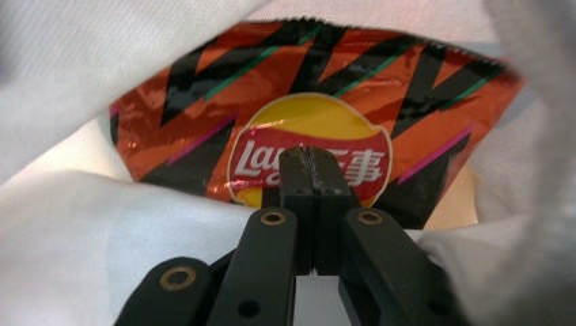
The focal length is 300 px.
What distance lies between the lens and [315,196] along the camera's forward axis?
82mm

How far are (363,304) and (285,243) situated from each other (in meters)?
0.026

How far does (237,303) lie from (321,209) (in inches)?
1.43

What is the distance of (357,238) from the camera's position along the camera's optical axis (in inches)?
2.59

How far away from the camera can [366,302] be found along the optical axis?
71 mm

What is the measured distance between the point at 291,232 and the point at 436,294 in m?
0.031

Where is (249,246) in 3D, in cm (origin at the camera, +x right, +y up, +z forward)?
(-0.8, -1.8, 6.3)

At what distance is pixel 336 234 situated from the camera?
82 millimetres

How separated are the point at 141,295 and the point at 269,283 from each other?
0.89 inches

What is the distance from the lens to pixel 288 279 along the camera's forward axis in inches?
2.17

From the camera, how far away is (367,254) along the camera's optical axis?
0.061m

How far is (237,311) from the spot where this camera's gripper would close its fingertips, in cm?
6.8

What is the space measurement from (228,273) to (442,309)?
0.038m

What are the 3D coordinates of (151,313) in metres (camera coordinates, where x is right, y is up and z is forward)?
(-0.023, -0.025, 0.049)

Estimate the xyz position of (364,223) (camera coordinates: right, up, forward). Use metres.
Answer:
(0.019, -0.015, 0.071)

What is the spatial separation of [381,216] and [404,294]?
0.024 metres

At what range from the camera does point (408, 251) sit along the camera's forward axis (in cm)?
6.2

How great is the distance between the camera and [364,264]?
63mm

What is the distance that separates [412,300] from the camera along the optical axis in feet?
0.166

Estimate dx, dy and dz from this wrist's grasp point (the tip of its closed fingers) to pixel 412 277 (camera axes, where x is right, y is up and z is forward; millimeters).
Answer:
(15, -15, -57)
